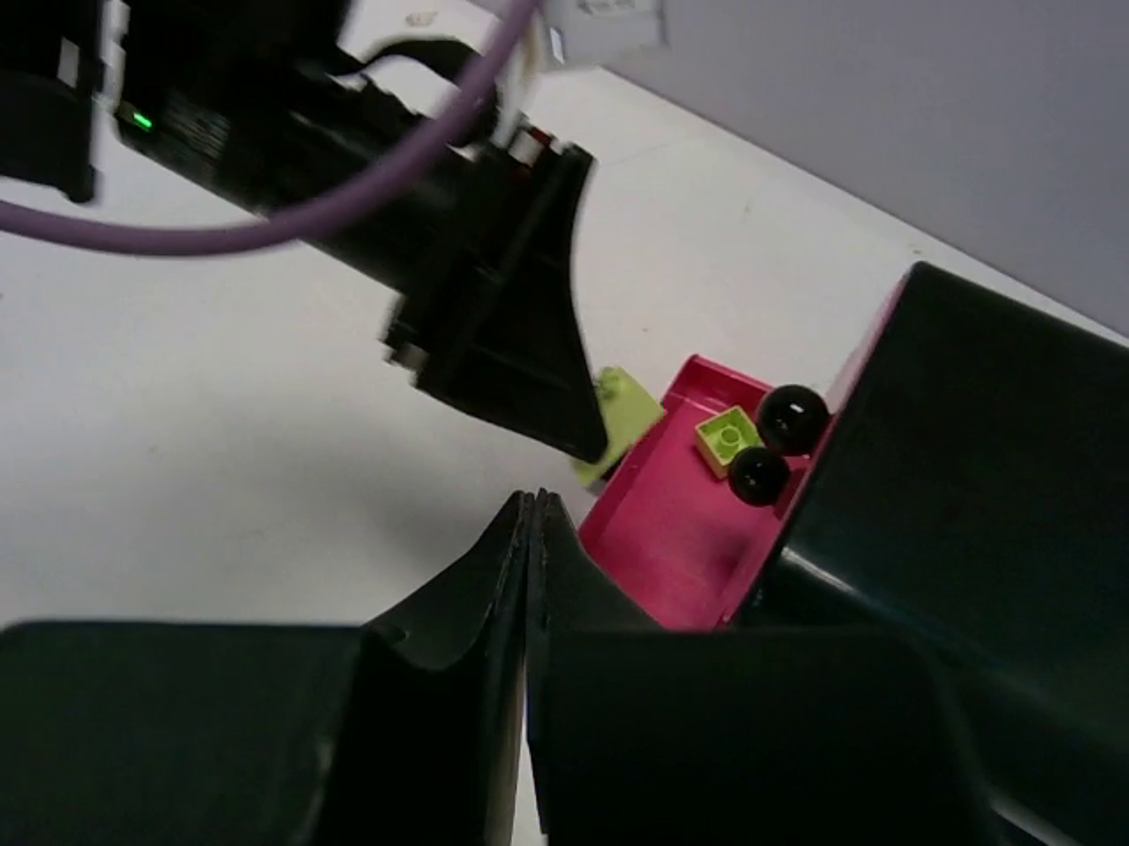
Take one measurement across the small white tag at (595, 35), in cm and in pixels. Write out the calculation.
Actual size ≈ 4.2 cm
Opposite edges: (544, 35), (664, 35)
Size in the image = 664 - 544 = 120 px
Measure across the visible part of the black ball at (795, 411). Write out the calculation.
Actual size ≈ 2.9 cm
Opposite edges: (773, 450), (809, 389)
Size in the image = √((809 - 773)² + (450 - 389)²) = 71 px
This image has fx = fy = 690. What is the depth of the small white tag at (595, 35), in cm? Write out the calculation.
Depth = focal length · actual size / size in the image = 690 · 4.2 / 120 = 24.1 cm
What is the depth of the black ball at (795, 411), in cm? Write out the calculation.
Depth = focal length · actual size / size in the image = 690 · 2.9 / 71 = 28.2 cm
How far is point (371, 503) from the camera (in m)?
0.438
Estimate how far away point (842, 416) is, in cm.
25.8
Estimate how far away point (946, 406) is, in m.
0.256
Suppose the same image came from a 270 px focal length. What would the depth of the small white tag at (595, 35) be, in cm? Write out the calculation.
Depth = focal length · actual size / size in the image = 270 · 4.2 / 120 = 9.4 cm
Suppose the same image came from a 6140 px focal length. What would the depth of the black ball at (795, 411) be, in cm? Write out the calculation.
Depth = focal length · actual size / size in the image = 6140 · 2.9 / 71 = 250.8 cm
